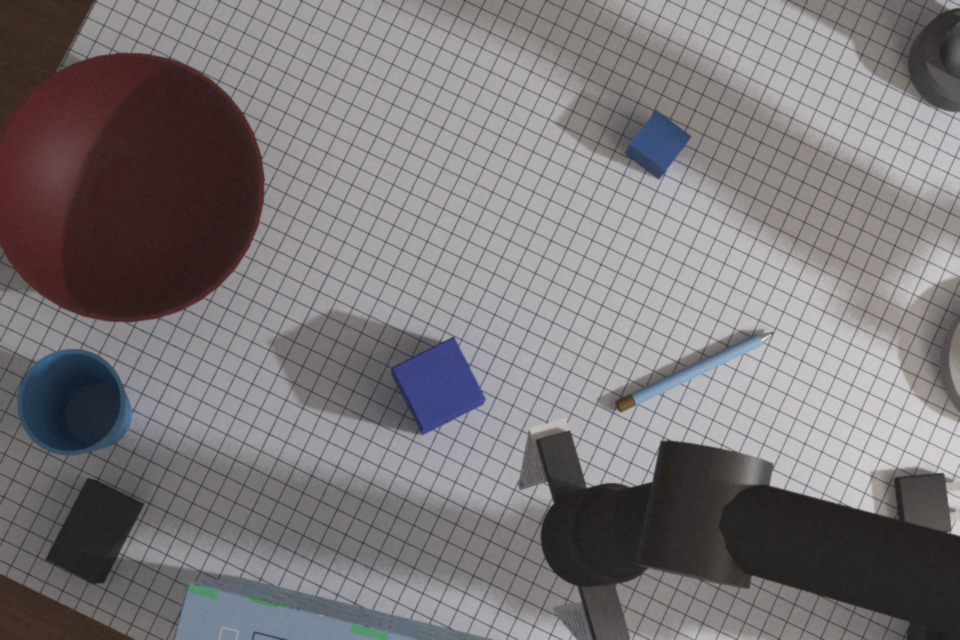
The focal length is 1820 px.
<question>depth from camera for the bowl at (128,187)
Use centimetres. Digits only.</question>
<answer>136</answer>
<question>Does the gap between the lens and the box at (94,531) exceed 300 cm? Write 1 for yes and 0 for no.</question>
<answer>0</answer>
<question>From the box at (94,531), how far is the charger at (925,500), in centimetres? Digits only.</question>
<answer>60</answer>
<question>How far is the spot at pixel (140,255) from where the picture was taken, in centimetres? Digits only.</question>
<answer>135</answer>
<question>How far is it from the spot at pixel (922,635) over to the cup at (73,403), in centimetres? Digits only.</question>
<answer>64</answer>
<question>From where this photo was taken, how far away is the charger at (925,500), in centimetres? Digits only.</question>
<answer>134</answer>
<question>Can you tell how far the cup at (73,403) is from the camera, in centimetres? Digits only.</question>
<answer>133</answer>
